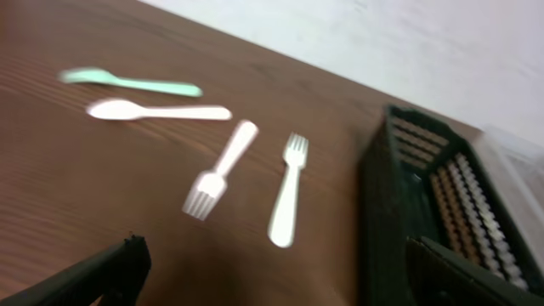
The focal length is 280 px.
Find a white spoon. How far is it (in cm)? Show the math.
Location: (110, 109)
Edges: (87, 109), (227, 109)
Span in the image = 227 - 87 = 140 px
True span ~ 16.2 cm
Depth = focal length * true span / span in the image = 280 * 16.2 / 140 = 32.4 cm
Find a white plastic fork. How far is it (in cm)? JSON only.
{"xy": [208, 188], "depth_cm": 28.0}
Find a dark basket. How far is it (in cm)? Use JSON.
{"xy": [429, 198], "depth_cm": 37.3}
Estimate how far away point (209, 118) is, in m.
0.36
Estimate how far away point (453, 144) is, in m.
0.36
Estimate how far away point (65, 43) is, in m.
0.37
